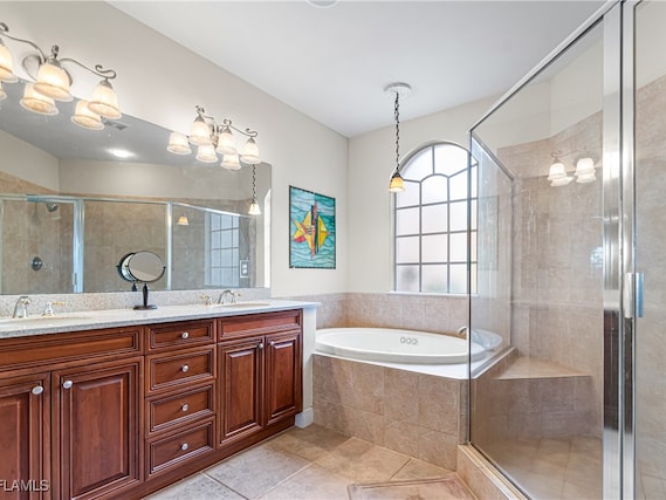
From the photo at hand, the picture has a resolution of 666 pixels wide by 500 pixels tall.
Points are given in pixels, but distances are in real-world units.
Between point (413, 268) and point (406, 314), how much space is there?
477 mm

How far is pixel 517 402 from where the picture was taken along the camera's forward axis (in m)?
1.84

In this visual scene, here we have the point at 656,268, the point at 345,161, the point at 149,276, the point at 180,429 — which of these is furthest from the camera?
the point at 345,161

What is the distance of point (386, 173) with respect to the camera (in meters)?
3.59

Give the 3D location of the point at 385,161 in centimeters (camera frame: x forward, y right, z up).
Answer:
(360, 55, 93)

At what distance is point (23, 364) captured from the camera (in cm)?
135

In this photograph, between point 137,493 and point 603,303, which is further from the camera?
point 137,493

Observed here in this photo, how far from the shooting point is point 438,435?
6.57 ft

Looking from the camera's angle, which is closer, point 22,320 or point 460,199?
point 22,320

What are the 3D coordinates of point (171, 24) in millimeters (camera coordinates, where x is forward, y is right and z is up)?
(2159, -985, 1382)

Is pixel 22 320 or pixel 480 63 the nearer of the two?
pixel 22 320

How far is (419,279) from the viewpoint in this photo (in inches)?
138

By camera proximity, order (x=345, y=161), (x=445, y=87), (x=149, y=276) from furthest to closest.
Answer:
(x=345, y=161)
(x=445, y=87)
(x=149, y=276)

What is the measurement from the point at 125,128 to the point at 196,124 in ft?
1.34

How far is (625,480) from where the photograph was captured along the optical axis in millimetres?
1206

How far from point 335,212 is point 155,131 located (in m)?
1.89

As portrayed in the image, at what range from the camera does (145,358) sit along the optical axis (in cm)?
169

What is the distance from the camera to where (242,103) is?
2.76 metres

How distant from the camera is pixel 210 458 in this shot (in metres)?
1.97

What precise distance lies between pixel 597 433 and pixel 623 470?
0.59ft

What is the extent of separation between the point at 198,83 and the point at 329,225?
1.72 m

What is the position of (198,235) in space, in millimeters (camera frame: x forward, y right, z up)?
(2459, -936, 98)

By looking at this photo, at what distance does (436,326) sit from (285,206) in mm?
1759
